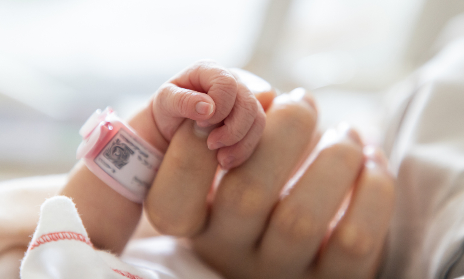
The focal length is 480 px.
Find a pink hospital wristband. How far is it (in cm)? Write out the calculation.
Pixel: (119, 155)
Edges: (88, 119), (147, 190)
Size in pixels = √((147 - 88)² + (190 - 119)²) = 92 px
True size ≈ 3.7 cm
Depth = focal length · true size / size in pixels = 480 · 3.7 / 92 = 19.3 cm
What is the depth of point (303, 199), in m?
0.196
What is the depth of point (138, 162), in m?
0.192
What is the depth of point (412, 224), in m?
0.211
